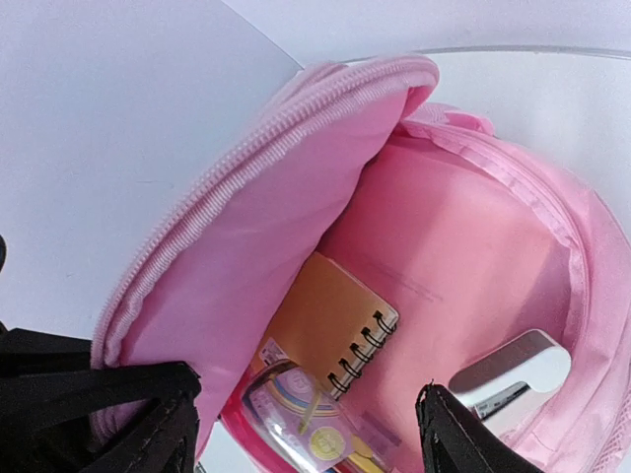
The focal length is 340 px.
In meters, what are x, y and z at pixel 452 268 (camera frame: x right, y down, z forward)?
(0.089, 0.019, 0.197)

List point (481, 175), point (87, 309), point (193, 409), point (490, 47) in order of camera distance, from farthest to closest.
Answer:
point (87, 309), point (490, 47), point (481, 175), point (193, 409)

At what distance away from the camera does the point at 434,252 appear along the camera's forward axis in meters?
0.206

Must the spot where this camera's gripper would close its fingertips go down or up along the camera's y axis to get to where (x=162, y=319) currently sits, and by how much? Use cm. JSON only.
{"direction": "up", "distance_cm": 2.7}

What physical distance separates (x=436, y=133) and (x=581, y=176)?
0.169 metres

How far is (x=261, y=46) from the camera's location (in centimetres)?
60.0

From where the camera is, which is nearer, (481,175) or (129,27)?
(481,175)

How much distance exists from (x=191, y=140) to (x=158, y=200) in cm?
12.4

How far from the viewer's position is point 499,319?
0.168m

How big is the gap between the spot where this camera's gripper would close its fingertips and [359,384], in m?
0.135

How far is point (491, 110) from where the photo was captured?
12.74 inches

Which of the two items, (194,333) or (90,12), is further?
(90,12)

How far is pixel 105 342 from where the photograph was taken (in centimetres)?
8.6

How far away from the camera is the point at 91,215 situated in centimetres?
49.0

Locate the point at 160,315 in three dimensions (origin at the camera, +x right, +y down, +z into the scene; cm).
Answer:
(-4.4, 2.3, 9.2)

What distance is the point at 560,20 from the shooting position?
9.89 inches

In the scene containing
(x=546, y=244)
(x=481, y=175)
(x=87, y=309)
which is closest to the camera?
(x=546, y=244)

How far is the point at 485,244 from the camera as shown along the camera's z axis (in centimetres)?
18.4

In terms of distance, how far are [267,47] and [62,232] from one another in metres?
0.518

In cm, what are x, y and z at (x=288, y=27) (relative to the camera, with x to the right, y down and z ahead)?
(-3.7, -38.6, 54.0)

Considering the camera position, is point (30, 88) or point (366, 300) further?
point (30, 88)

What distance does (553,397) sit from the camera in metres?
0.135

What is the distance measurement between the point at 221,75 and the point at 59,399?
2.012ft

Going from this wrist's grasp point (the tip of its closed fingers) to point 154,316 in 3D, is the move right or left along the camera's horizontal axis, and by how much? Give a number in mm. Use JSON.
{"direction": "left", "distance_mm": 44}

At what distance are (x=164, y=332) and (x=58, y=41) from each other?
0.557 m

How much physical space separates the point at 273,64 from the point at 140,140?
12.11 inches

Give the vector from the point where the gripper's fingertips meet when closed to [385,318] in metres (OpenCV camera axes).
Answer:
(0.050, 0.000, 0.117)
